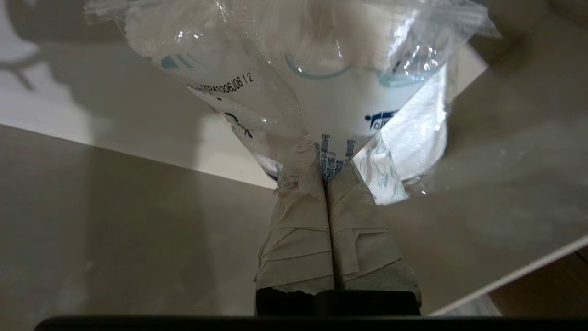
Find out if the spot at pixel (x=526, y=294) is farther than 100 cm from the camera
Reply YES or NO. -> NO
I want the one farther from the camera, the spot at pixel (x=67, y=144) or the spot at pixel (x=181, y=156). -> spot at pixel (x=181, y=156)
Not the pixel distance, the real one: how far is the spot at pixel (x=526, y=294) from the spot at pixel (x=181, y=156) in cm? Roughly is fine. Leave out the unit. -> 59
